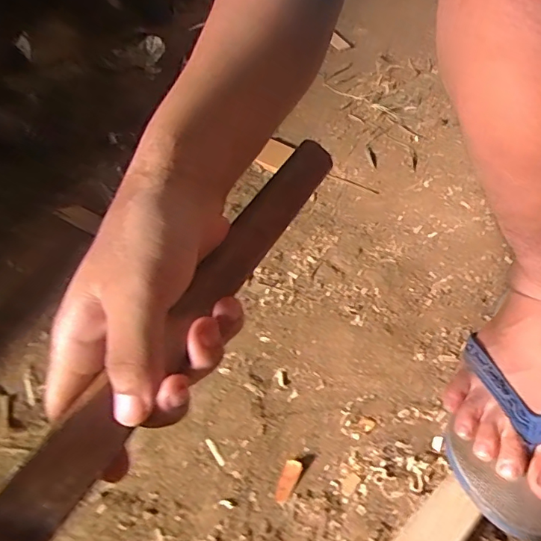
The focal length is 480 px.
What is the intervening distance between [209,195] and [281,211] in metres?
0.046

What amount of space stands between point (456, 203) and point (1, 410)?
0.509 m

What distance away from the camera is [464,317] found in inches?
18.16

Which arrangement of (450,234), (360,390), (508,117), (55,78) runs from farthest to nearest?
(55,78)
(450,234)
(360,390)
(508,117)

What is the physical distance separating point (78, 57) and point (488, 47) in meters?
0.999

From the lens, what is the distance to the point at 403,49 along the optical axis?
1.015 meters

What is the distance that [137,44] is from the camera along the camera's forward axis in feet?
3.144

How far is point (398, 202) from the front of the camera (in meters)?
0.595

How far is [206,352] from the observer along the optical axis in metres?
0.252

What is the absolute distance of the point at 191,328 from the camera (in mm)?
249

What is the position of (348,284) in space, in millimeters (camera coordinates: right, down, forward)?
(87, 15, 511)

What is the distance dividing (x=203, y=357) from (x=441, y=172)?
478 mm

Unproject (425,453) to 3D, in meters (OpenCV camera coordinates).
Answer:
(0.125, 0.146, 0.371)

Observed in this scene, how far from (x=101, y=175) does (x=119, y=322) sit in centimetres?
57.3

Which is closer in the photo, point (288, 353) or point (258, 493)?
point (258, 493)

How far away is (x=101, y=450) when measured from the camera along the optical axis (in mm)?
232

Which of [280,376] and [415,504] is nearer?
[415,504]

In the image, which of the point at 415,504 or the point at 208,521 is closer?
the point at 415,504

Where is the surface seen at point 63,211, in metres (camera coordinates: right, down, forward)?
(-0.256, -0.079, 0.688)

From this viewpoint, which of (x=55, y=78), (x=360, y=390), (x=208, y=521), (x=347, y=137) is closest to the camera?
(x=208, y=521)

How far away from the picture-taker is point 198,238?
0.807ft

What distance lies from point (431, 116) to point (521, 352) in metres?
0.520

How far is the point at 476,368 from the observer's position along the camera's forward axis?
358 millimetres
